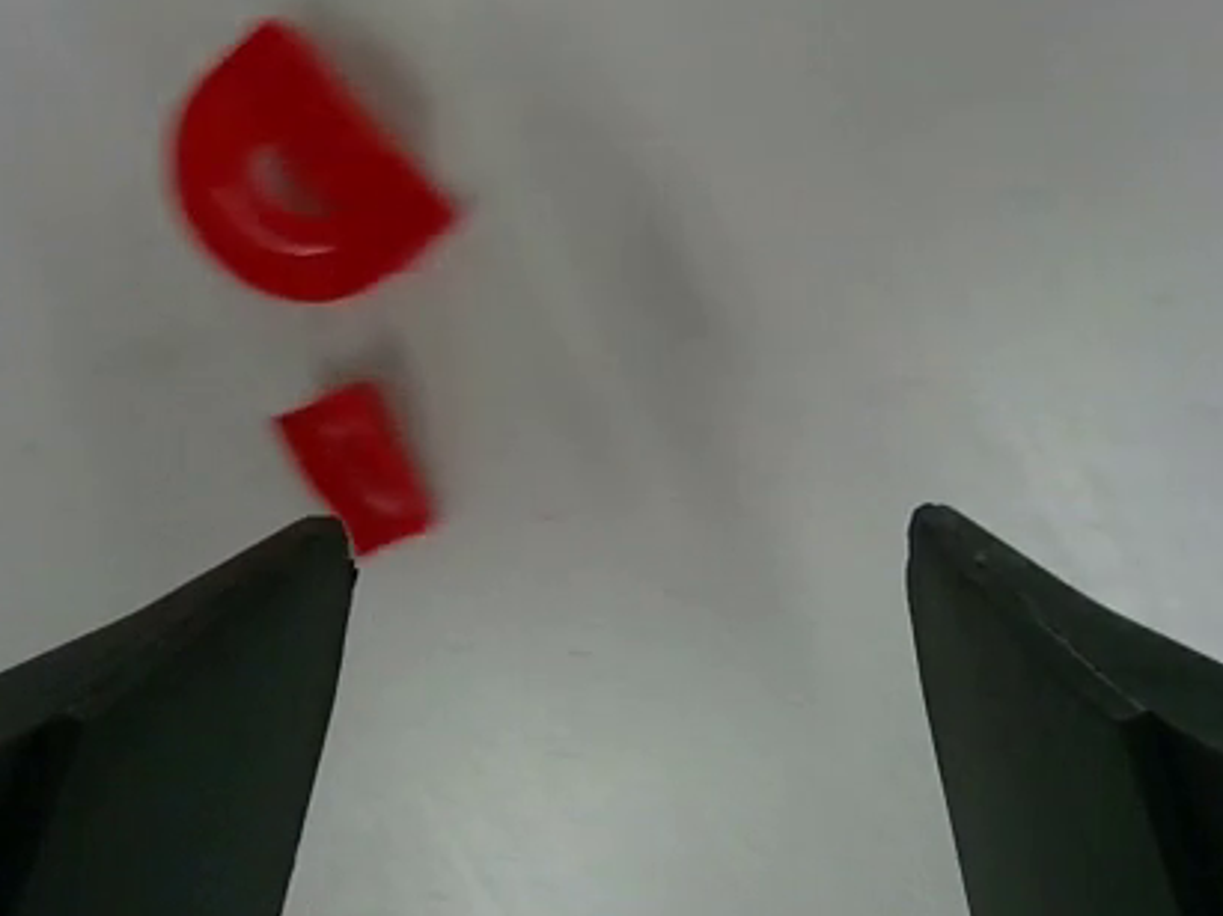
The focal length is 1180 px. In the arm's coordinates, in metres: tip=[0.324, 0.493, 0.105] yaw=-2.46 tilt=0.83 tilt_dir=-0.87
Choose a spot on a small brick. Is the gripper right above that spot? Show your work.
Small brick: at (358, 468)
Going straight down, the gripper lands at: (655, 466)
Gap right in the image ~ -0.056 m
Gap up in the image ~ 0.001 m
Image right, in the arm's axes = (cos(yaw), sin(yaw)) = (cos(-2.46), sin(-2.46)) = (-0.777, -0.630)
Image up, in the arm's axes = (-sin(yaw), cos(yaw)) = (0.630, -0.777)
Move = gap right * image right + gap up * image up = -0.056 * (-0.777, -0.630) + 0.001 * (0.630, -0.777) = (0.044, 0.035) m
Goal = tip + move = (0.324, 0.493) + (0.044, 0.035) = (0.368, 0.528) m
Distance to move = sqrt(0.044**2 + 0.035**2) = 0.056 m
Lined up (within 0.02 m)? 0.056 >= 0.02, so no
